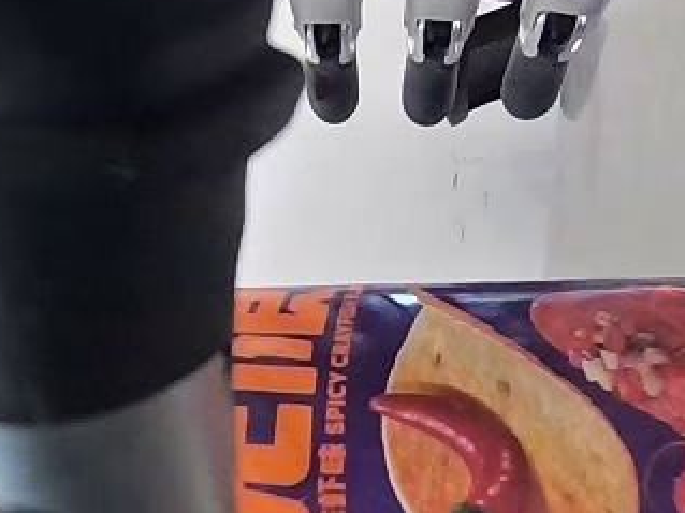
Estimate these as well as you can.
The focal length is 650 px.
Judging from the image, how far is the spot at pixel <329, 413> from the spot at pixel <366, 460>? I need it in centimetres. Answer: Roughly 0.9 centimetres.
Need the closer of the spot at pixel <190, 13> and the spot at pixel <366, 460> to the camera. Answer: Looks like the spot at pixel <190, 13>.
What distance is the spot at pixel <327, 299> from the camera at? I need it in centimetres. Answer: The camera is 11.8 centimetres from the spot at pixel <327, 299>.
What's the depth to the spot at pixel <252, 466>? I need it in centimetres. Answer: It's 10.0 centimetres away.
